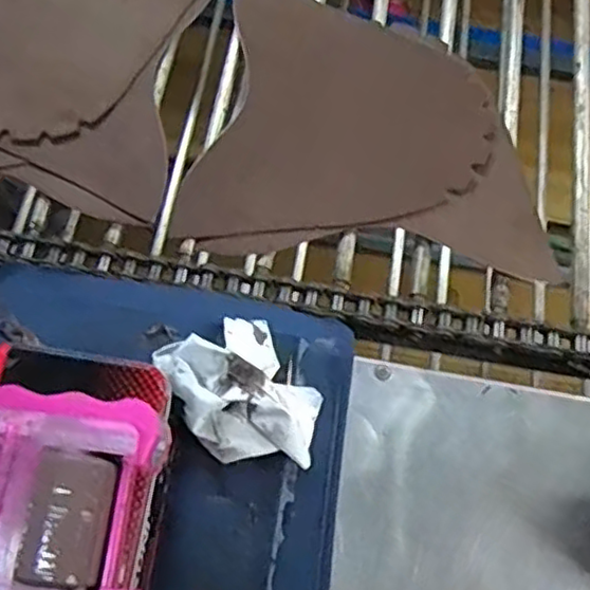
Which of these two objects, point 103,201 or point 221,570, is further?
point 103,201

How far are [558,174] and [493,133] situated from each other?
2.576ft

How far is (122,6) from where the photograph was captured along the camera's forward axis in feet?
1.866

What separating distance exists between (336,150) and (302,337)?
0.606 feet

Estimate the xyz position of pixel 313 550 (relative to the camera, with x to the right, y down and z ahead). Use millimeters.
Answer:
(11, 152, 425)

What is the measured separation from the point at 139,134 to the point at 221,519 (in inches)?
11.24

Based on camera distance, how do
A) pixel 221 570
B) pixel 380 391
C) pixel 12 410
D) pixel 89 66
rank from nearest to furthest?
pixel 12 410 < pixel 221 570 < pixel 380 391 < pixel 89 66

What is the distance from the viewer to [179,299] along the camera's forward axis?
1.593 ft

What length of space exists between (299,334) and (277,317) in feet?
0.068

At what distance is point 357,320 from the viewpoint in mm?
502

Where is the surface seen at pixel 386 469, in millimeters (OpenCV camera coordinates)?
(57, 109, 446)

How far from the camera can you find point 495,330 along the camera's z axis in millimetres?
508

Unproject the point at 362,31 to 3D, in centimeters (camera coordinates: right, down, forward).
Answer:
(5.3, -21.0, 55.3)

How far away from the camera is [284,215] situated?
56.2 centimetres

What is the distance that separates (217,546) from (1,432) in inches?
6.50

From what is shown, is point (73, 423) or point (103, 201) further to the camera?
point (103, 201)

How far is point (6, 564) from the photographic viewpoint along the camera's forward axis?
289 mm

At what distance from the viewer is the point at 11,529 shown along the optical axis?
0.294m

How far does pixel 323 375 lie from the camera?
46.2 cm

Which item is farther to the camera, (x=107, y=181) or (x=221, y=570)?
(x=107, y=181)

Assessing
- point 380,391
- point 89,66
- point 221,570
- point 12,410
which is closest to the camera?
point 12,410

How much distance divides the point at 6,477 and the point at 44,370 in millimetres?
73

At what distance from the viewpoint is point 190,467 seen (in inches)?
16.81
